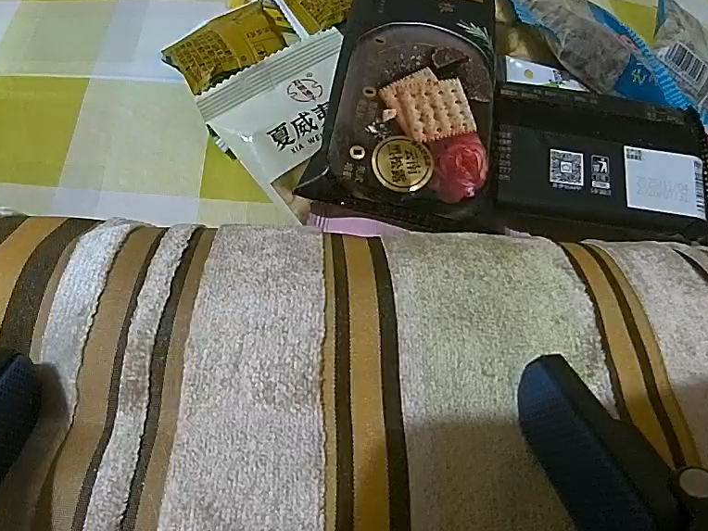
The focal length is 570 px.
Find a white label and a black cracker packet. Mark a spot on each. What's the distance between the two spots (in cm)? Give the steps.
White label: at (666, 182), depth ≈ 18.1 cm
Black cracker packet: at (409, 127), depth ≈ 18.1 cm
Difference across the image ≈ 10.6 cm
Depth difference = 18.1 − 18.1 = 0.0 cm
Distance = √(difference across the image² + depth difference²) = √(10.6² + 0.0²) = 10.6 cm
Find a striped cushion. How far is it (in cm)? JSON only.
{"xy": [275, 520], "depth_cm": 8.6}
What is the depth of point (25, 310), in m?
0.12
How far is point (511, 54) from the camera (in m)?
0.24
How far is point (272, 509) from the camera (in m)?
0.09
